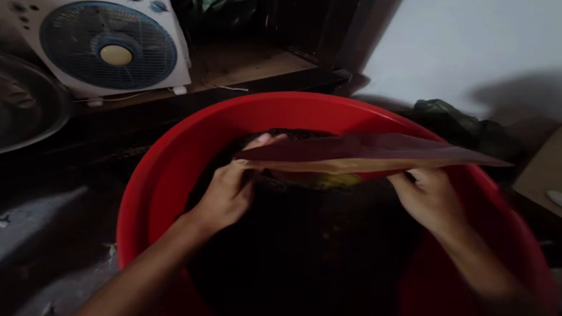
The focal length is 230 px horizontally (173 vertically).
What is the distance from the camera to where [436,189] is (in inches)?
11.08

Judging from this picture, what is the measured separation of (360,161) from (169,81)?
0.662 metres

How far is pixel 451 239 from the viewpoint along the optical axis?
290mm

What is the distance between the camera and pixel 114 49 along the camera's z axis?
17.54 inches

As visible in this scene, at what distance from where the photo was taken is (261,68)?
847mm

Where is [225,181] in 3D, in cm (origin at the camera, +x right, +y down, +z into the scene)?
(-6.1, 3.2, 25.4)

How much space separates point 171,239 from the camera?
0.274m

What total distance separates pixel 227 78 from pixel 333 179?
0.669 metres

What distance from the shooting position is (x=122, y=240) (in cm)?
32.4

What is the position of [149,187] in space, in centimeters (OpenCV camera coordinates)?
(-22.2, 6.5, 38.5)

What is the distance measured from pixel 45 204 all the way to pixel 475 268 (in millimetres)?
1402

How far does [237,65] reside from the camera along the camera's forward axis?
0.855 meters

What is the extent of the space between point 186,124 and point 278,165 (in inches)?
14.04

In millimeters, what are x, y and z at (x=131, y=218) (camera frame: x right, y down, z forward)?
(-219, 116, 345)

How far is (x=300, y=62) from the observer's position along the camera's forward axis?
0.901 metres

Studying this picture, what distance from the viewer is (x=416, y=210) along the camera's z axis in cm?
29.7

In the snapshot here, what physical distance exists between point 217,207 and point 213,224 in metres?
0.026

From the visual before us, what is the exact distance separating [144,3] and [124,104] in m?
0.365
